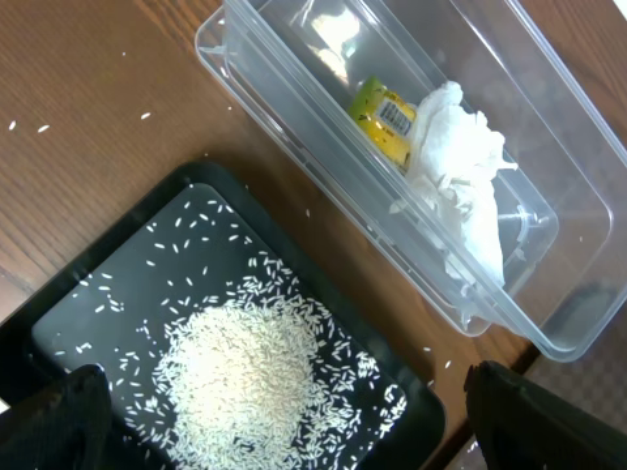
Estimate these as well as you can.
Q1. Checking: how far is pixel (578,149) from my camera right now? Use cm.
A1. 31.2 centimeters

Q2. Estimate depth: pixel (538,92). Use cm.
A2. 30.0 centimeters

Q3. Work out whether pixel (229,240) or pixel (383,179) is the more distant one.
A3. Pixel (229,240)

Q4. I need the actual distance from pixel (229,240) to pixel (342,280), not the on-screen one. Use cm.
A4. 9.5 centimeters

